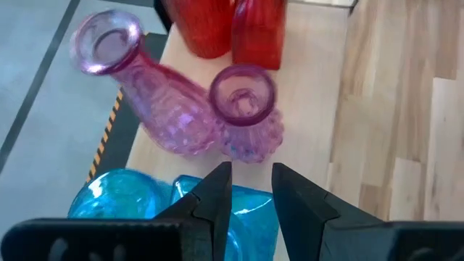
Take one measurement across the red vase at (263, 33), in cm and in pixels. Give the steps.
Physical span ≈ 4.8 cm
Endpoints: (232, 31), (284, 35)
Apparent span = √((284 - 232)² + (35 - 31)²) = 52 px
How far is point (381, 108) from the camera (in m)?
0.372
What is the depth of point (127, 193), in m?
0.147
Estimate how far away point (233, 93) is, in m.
0.134
